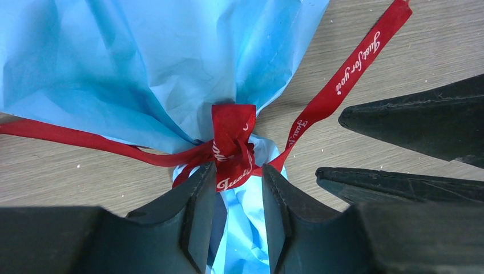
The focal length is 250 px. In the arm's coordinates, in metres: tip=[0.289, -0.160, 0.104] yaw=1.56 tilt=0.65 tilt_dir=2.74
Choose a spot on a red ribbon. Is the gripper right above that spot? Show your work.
Red ribbon: pixel (229, 149)
Where the gripper would land: (236, 167)
Offset right in the image ≈ -0.004 m
Offset up in the image ≈ 0.011 m
Image right, in the arm's axes = (cos(yaw), sin(yaw)) = (cos(1.56), sin(1.56)) = (0.011, 1.000)
Image up, in the arm's axes = (-sin(yaw), cos(yaw)) = (-1.000, 0.011)
Move = offset right * image right + offset up * image up = -0.004 * (0.011, 1.000) + 0.011 * (-1.000, 0.011) = (-0.011, -0.004) m
Goal = tip + move = (0.289, -0.160) + (-0.011, -0.004) = (0.278, -0.164) m
Length of the move = sqrt((-0.011)^2 + (-0.004)^2) = 0.012 m
Lined up (within 0.02 m)? 0.012 < 0.02, so yes
